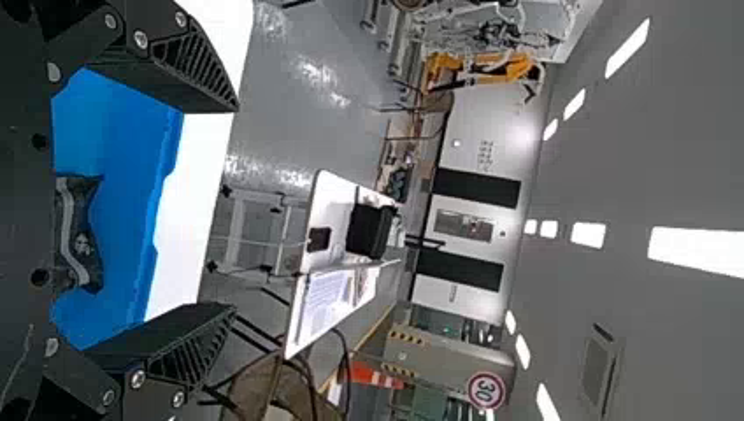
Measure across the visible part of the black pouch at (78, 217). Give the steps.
True span ~ 10.2 cm
Edge pixels: (78, 176), (78, 285)
Span in the image = 285 - 176 = 109 px
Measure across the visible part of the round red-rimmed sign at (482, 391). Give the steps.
True span ~ 41.2 cm
Edge pixels: (469, 391), (504, 391)
Span in the image = 504 - 469 = 35 px
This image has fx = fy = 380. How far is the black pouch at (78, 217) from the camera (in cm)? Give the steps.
Distance = focal length * true span / span in the image = 380 * 10.2 / 109 = 35.6 cm
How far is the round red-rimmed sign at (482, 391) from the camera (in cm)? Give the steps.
Distance = focal length * true span / span in the image = 380 * 41.2 / 35 = 447.3 cm
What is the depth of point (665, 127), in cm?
332.7
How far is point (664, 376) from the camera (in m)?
2.636
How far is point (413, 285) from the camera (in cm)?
912.2
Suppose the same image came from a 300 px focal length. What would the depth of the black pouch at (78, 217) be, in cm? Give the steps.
Distance = focal length * true span / span in the image = 300 * 10.2 / 109 = 28.1 cm
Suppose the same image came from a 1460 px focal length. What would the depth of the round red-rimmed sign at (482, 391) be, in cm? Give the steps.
Distance = focal length * true span / span in the image = 1460 * 41.2 / 35 = 1718.6 cm
